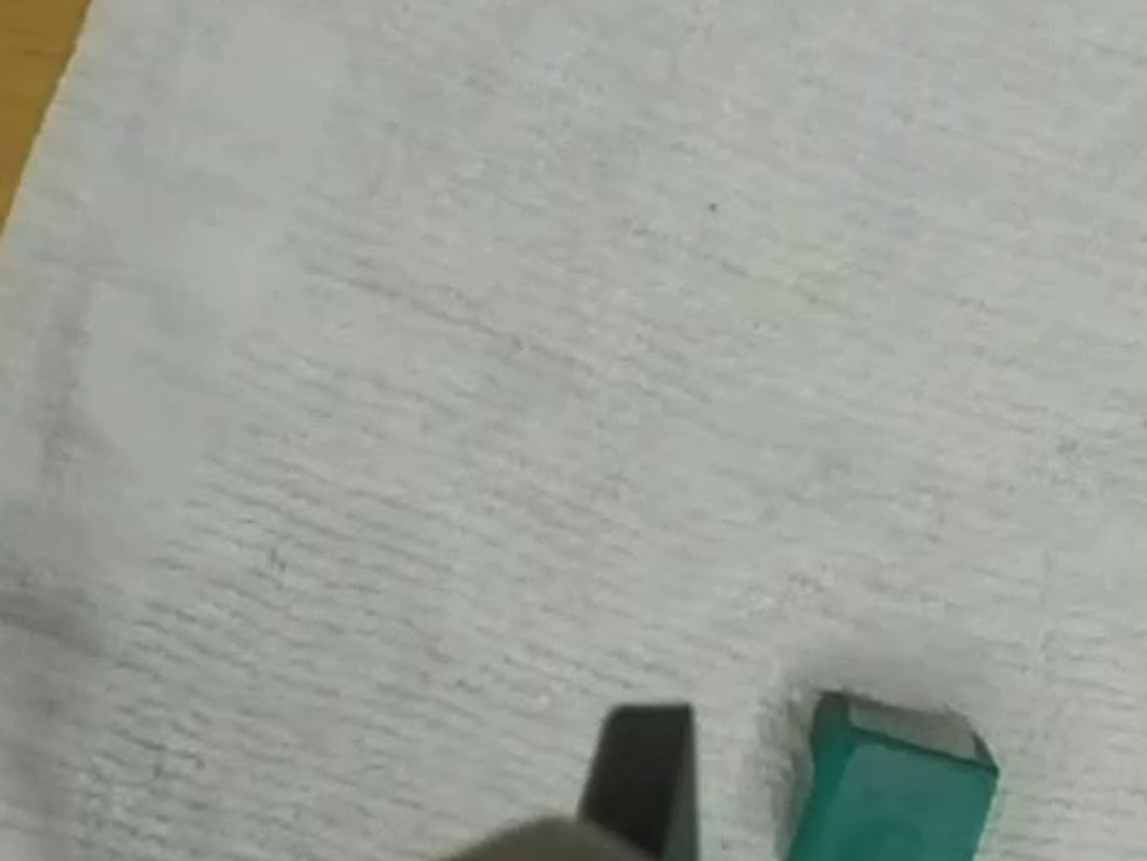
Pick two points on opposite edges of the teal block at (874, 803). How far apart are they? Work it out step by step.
True size ≈ 3.6 cm
Opposite edges: (800, 788), (984, 826)
Size in pixels = √((984 - 800)² + (826 - 788)²) = 188 px
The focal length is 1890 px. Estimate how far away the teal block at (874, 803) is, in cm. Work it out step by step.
Depth = focal length · true size / size in pixels = 1890 · 3.6 / 188 = 36.2 cm
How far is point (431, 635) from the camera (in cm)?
37.3
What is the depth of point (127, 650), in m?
0.368
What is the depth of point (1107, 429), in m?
0.377
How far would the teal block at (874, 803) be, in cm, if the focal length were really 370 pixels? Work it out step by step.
Depth = focal length · true size / size in pixels = 370 · 3.6 / 188 = 7.1 cm
